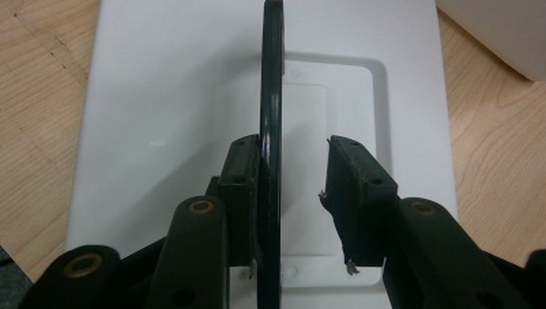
**Question:** What distance separates the upright black handle @ [271, 124] from the camera? No need to be exact.
**Answer:** 10 centimeters.

**Question:** What distance separates the surface at [522, 196] from the camera? No need to be exact.
**Answer:** 18 centimeters.

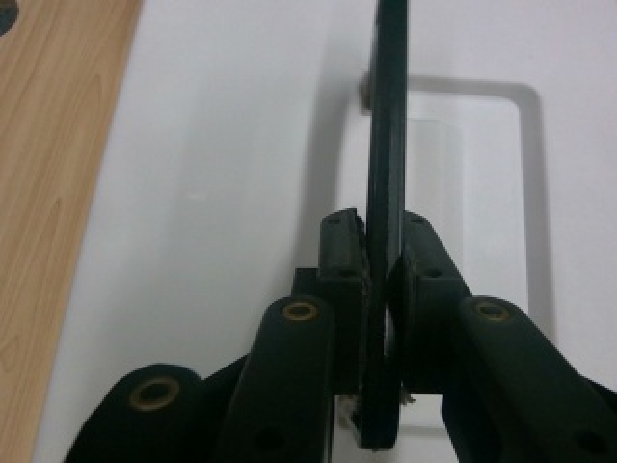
**Question:** What distance separates the lid @ [230, 193] from the camera? No need to be exact.
**Answer:** 29 centimeters.

**Question:** What distance separates the surface at [270, 107] from the camera? No need to be exact.
**Answer:** 30 centimeters.

